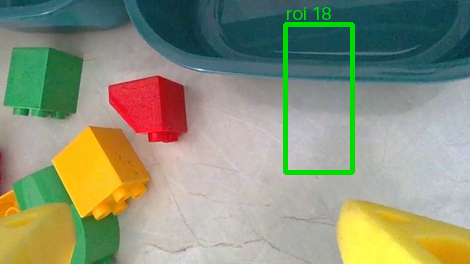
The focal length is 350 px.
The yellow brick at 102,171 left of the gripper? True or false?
true
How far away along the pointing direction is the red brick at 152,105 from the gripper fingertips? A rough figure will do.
9 cm
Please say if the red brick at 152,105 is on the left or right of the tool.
left
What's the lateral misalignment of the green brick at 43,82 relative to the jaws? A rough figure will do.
10 cm left
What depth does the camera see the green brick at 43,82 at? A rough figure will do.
21 cm
